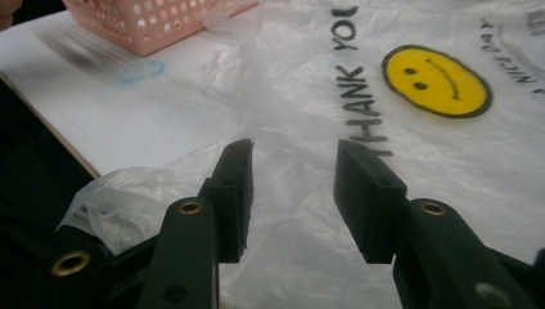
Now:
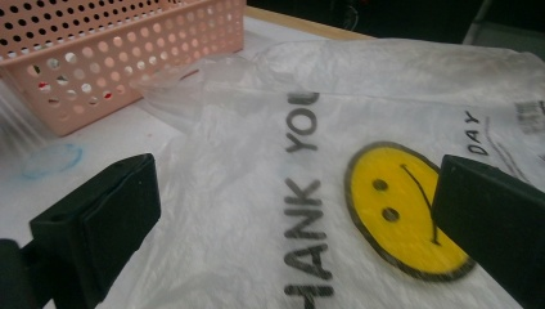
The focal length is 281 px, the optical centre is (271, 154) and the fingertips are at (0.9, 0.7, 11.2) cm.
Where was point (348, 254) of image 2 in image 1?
[391, 105]
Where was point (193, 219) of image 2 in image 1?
[269, 90]
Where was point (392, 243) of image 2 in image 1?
[423, 100]
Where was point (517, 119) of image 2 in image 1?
[527, 25]
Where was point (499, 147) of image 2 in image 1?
[509, 46]
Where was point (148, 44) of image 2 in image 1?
out of view
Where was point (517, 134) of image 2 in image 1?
[526, 36]
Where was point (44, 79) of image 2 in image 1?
[137, 2]
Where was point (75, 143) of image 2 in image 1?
[156, 60]
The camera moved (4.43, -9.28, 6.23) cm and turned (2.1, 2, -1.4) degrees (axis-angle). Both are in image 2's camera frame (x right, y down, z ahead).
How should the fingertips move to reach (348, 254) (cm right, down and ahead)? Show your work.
Same point in image 1: (391, 105)
Lens distortion: small
Corrected for the turn = (391, 105) rotated by (-2.1, -2, 1.4) degrees = (380, 119)
Shift in y = 119 - 254 = -135 px
Pixels from centre = 119 - 154 = -35 px
Depth = (focal length · move down - pixels from centre · move ahead) / shift = (281 · (-9.28) - (-35) · 6.23) / (-135) = (-2607.68 - (-218.05)) / (-135) = -2389.63 / (-135) = 17.7 cm
Right of the camera = (x - centre x) · depth / focal length = (348 - 271) · 17.7 / 281 = 4.9 cm
Down from the camera = (y - centre y) · depth / focal length = (254 - 154) · 17.7 / 281 = 6.3 cm
Offset = (right, down, depth) - fingertips = (4.9, 6.3, 17.7) - (0.9, 0.7, 11.2) = (4.0, 5.6, 6.5) cm
Between the fingers? no
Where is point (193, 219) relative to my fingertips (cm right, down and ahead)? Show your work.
Same point in image 1: (269, 90)
Lens distortion: small
Corrected for the turn = (269, 90) rotated by (-2.1, -2, 1.4) degrees = (261, 101)
Shift in y = 101 - 219 = -118 px
Pixels from centre = 101 - 154 = -53 px
Depth = (focal length · move down - pixels from centre · move ahead) / shift = (281 · (-9.28) - (-53) · 6.23) / (-118) = (-2607.68 - (-330.19)) / (-118) = -2277.49 / (-118) = 19.3 cm
Right of the camera = (x - centre x) · depth / focal length = (193 - 271) · 19.3 / 281 = -5.4 cm
Down from the camera = (y - centre y) · depth / focal length = (219 - 154) · 19.3 / 281 = 4.5 cm
Offset = (right, down, depth) - fingertips = (-5.4, 4.5, 19.3) - (0.9, 0.7, 11.2) = (-6.3, 3.8, 8.1) cm
Between the fingers? no
